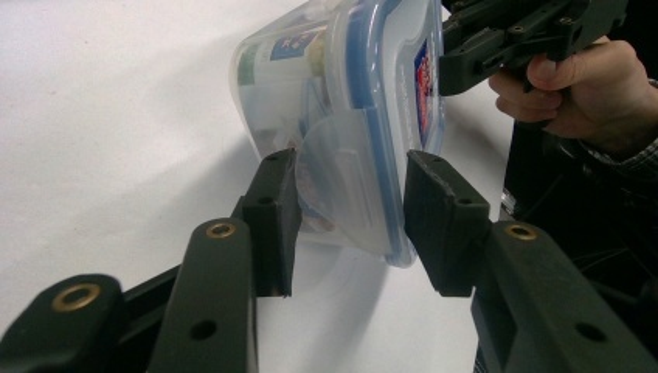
[INFO] the spot at pixel (576, 17) camera distance: 17.5 centimetres
[INFO] the spot at pixel (610, 94) depth from viewpoint: 21.2 centimetres
[INFO] the spot at pixel (93, 223) camera range: 10.4 centimetres
[INFO] distance between the spot at pixel (30, 22) and the spot at pixel (93, 223): 8.7 centimetres
[INFO] farther target (the spot at pixel (211, 39), the spot at pixel (329, 118)): the spot at pixel (211, 39)
[INFO] measured depth of the spot at pixel (41, 120): 11.1 centimetres
[INFO] depth reading for the spot at pixel (30, 22): 12.7 centimetres
